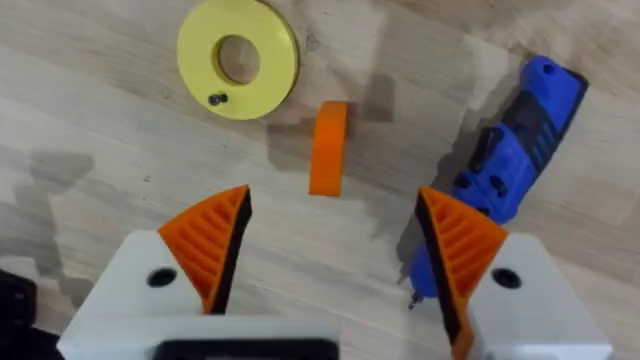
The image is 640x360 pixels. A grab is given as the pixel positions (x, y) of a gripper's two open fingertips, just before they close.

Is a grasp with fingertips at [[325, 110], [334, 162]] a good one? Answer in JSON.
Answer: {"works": false, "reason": "finger_hits_object"}

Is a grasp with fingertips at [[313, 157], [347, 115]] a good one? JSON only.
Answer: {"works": false, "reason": "finger_hits_object"}

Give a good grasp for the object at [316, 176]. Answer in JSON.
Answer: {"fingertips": [[299, 147], [360, 150]]}

